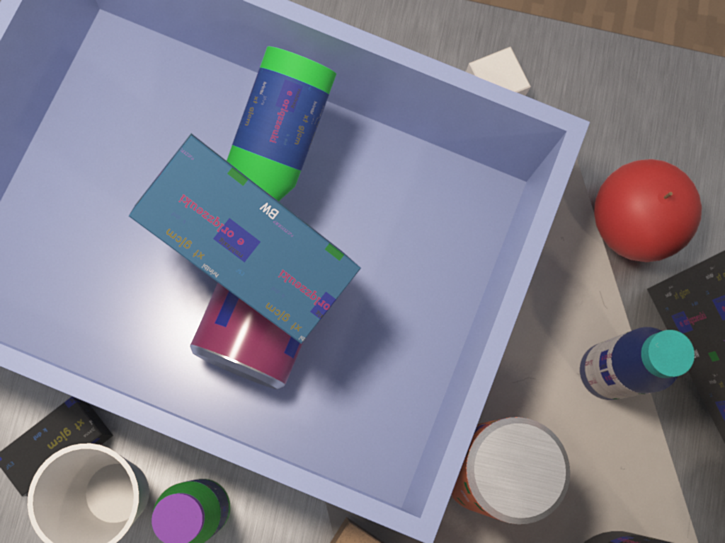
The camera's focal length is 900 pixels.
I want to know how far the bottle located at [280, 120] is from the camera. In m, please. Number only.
0.598

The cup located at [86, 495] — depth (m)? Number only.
0.660

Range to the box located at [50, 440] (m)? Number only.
0.631

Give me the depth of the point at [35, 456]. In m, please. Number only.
0.628

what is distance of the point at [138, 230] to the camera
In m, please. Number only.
0.703

